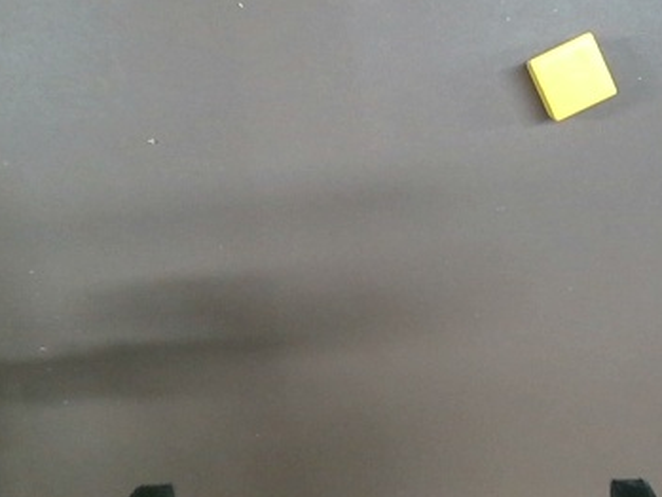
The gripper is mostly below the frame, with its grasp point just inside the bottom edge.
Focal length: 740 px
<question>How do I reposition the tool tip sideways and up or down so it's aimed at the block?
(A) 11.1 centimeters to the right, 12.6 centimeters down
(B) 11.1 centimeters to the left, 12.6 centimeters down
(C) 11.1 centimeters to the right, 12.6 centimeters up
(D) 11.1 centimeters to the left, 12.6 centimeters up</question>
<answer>C</answer>
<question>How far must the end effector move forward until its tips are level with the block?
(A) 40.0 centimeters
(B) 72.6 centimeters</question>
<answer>A</answer>
